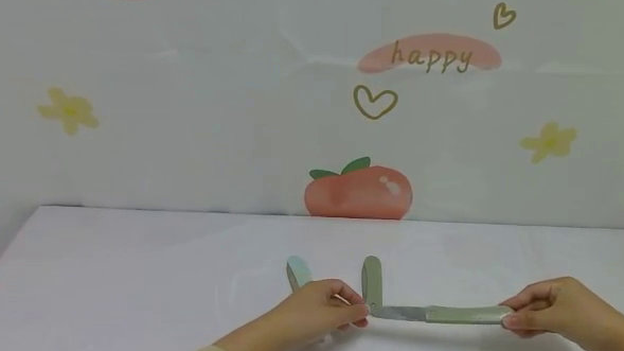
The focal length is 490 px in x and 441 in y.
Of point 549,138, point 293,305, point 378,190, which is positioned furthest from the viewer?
point 378,190

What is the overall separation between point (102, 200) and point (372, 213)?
400 mm

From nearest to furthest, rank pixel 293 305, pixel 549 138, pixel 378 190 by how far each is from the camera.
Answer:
pixel 293 305 → pixel 549 138 → pixel 378 190

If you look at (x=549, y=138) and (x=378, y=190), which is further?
(x=378, y=190)

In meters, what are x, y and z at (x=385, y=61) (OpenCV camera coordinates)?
(0.084, -0.142, 0.562)

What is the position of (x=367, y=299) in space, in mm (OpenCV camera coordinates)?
(72, 176, 619)

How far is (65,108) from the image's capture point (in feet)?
2.134

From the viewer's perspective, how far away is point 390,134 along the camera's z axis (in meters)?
0.638

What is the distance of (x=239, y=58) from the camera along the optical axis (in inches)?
22.77

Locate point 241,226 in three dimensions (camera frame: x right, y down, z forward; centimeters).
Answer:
(-10.3, 8.4, 73.9)

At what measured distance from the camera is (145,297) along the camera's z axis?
0.624 m

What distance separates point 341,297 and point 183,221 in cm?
29.2

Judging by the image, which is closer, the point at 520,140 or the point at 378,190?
the point at 520,140

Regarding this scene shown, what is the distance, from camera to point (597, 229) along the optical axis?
72.7 centimetres

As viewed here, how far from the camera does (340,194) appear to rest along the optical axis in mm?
717

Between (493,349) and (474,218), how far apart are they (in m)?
0.230

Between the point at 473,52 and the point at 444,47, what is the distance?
0.117 ft

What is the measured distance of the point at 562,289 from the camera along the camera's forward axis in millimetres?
516

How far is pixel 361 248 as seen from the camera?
2.275ft

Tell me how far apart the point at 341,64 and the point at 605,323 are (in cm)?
41.3

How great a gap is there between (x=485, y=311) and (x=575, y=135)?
28.4cm

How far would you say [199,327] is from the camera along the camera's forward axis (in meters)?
0.596
